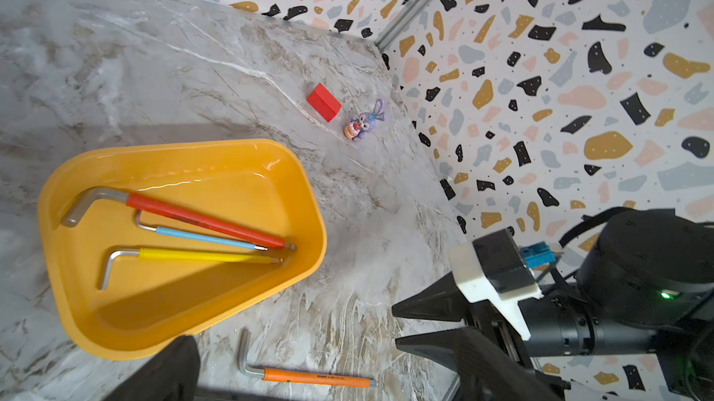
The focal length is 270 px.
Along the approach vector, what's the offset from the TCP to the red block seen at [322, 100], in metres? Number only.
0.433
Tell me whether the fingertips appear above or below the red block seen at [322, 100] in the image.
below
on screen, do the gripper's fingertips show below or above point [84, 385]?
above
